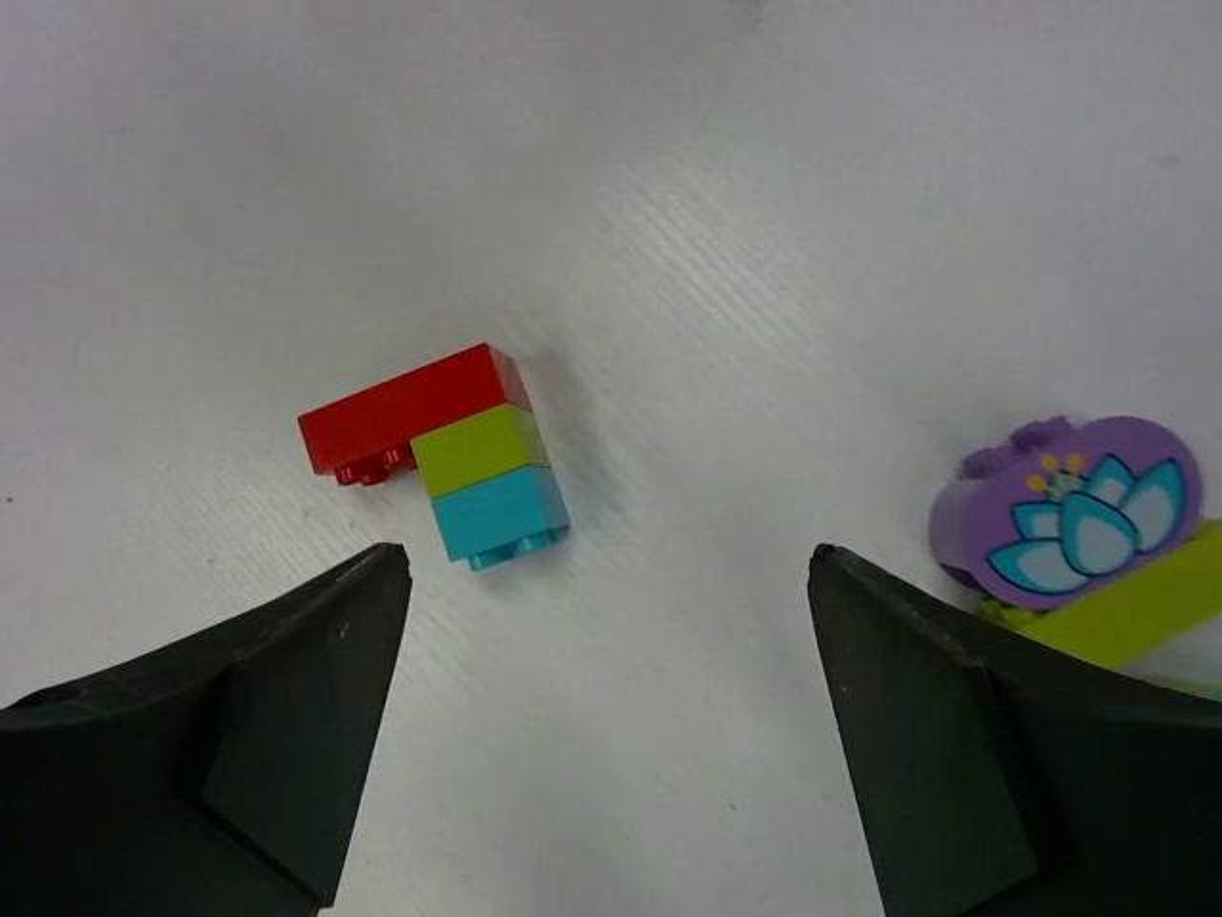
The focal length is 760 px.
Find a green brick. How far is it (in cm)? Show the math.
Location: (499, 440)
Opposite edges: (468, 418), (488, 478)
Apparent size = √((488 − 468)² + (478 − 418)²) = 63 px
Physical size ≈ 1.8 cm
Depth = focal length × physical size ÷ apparent size = 760 × 1.8 ÷ 63 = 21.7 cm
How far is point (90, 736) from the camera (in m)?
0.062
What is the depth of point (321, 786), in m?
0.109
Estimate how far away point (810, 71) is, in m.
0.241
